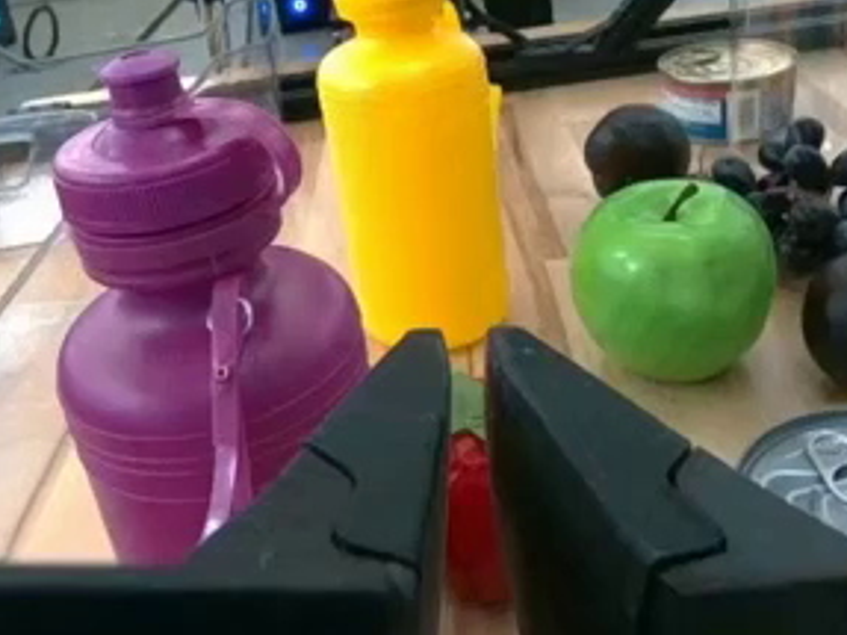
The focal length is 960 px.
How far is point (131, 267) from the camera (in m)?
0.192
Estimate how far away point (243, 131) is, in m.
0.193
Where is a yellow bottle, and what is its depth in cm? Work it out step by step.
Pixel: (408, 110)
Opposite edges: (329, 137), (492, 110)
Span in the image = sqrt((492 - 329)**2 + (137 - 110)**2) = 165 px
Real span ~ 7.0 cm
Depth = focal length * real span / span in the image = 960 * 7.0 / 165 = 40.7 cm
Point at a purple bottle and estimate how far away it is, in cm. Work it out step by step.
Pixel: (211, 358)
Opposite edges: (65, 341), (299, 252)
Span in the image = sqrt((299 - 65)**2 + (341 - 252)**2) = 250 px
Real span ~ 5.6 cm
Depth = focal length * real span / span in the image = 960 * 5.6 / 250 = 21.5 cm
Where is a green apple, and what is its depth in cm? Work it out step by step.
Pixel: (677, 264)
Opposite edges: (574, 280), (774, 280)
Span in the image = 774 - 574 = 200 px
Real span ~ 7.6 cm
Depth = focal length * real span / span in the image = 960 * 7.6 / 200 = 36.5 cm
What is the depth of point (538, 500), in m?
0.083
